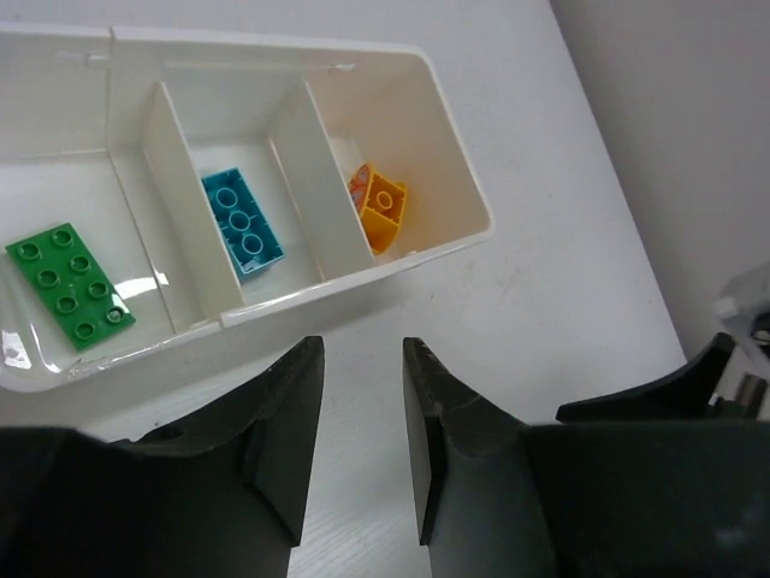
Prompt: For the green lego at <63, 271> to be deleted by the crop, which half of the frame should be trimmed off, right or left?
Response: Left

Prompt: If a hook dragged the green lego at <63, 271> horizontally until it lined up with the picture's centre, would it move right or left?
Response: Right

